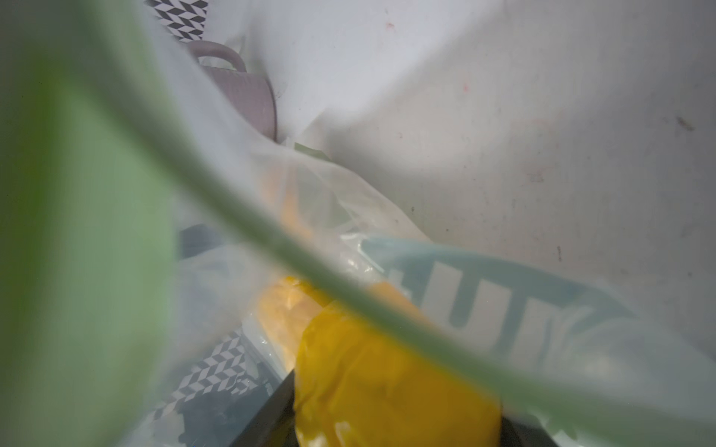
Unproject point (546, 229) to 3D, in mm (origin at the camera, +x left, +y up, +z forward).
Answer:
(-75, 1, 107)

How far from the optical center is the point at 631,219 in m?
0.088

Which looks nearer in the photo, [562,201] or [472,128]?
[562,201]

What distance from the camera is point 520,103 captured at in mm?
108

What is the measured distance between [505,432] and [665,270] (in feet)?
0.247

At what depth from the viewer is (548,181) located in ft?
0.343

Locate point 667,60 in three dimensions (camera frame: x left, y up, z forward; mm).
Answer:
(-91, 50, 77)

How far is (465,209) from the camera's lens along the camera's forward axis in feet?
0.434

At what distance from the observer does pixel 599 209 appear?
0.094 metres

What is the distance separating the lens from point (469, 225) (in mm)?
132

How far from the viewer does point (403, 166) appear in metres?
0.158

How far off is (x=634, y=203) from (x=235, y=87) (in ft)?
1.082

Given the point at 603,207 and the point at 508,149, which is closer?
the point at 603,207

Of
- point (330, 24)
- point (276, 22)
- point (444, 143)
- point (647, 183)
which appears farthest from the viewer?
point (276, 22)

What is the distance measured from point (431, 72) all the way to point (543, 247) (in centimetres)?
10.1

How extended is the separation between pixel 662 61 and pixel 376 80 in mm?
132

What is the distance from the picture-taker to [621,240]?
9.1 centimetres
